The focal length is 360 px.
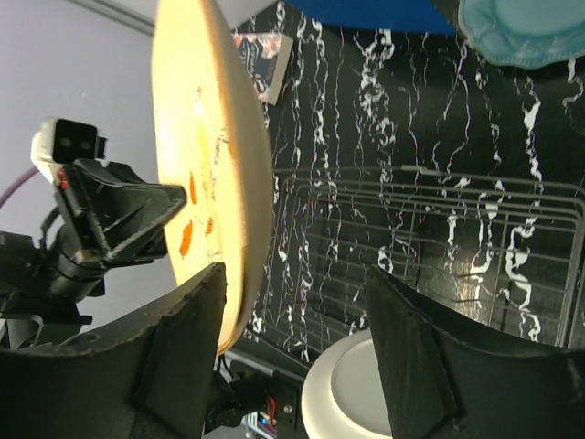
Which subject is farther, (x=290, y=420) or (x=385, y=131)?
(x=290, y=420)

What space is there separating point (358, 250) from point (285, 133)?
0.916 ft

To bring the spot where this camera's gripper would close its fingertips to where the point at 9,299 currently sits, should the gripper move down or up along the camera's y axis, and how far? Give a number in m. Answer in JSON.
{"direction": "down", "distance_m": 0.050}

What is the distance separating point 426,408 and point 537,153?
40.8 centimetres

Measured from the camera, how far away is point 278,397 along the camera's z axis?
0.65 metres

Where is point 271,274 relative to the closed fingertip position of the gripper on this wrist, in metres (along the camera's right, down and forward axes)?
(-0.047, 0.080, 0.544)

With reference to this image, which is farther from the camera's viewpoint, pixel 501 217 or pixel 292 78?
pixel 292 78

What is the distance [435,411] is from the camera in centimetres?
7.3

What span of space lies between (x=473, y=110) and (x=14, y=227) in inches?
31.36

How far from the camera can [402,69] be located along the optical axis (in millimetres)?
516

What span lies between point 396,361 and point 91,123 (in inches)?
32.92

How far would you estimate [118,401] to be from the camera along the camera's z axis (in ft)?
0.20

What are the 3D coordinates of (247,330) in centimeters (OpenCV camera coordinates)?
(-10.0, 22.0, 73.6)

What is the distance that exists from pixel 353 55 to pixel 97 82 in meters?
0.55

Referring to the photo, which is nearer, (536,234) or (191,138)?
(191,138)

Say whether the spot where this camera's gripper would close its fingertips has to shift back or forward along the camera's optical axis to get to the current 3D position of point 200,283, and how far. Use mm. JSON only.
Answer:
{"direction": "back", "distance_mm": 33}

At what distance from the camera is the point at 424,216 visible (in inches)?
18.83

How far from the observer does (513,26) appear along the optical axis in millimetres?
406

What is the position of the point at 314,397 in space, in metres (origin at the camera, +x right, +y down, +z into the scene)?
(0.020, 0.184, 0.377)

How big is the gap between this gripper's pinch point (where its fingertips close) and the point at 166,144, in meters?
0.18

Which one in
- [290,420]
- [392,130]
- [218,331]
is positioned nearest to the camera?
[218,331]

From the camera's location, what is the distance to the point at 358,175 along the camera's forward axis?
22.07 inches

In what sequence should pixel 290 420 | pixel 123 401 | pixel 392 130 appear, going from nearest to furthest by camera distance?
pixel 123 401
pixel 392 130
pixel 290 420

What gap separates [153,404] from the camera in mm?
76

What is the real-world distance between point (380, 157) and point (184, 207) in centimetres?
34.6

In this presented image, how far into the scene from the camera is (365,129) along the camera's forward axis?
1.827 ft

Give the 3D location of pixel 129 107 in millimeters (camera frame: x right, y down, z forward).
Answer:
(-376, -262, 802)
